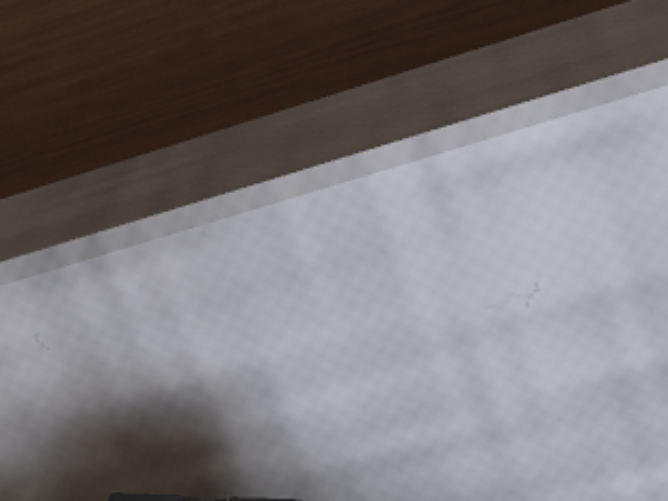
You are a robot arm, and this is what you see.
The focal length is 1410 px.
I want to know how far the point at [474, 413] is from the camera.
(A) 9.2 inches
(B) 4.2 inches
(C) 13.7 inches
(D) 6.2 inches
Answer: (D)
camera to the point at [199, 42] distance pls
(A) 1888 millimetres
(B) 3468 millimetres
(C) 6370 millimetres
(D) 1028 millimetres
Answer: (D)
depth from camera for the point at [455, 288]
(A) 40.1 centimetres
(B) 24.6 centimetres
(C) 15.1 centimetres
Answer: (C)
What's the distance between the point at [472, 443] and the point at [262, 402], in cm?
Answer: 2.4 centimetres
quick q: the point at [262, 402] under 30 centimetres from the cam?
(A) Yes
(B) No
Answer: (A)
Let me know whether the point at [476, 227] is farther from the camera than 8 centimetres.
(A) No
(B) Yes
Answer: (B)
